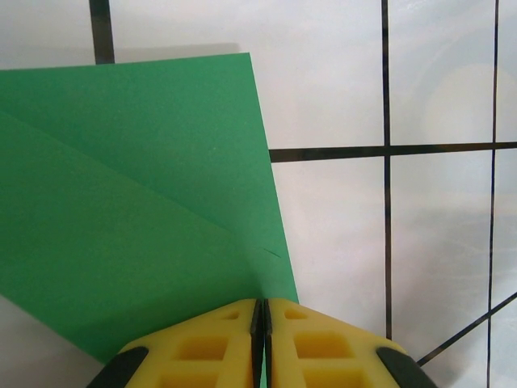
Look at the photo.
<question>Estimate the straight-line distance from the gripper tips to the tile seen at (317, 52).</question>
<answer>My estimate: 8.3 cm.</answer>
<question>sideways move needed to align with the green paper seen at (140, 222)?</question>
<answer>Around 2.8 cm left.</answer>
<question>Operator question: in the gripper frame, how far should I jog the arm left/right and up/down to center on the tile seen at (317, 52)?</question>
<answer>The gripper should go 1.8 cm right and 6.8 cm up.</answer>
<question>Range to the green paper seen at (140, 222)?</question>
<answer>That's 7.2 cm.</answer>
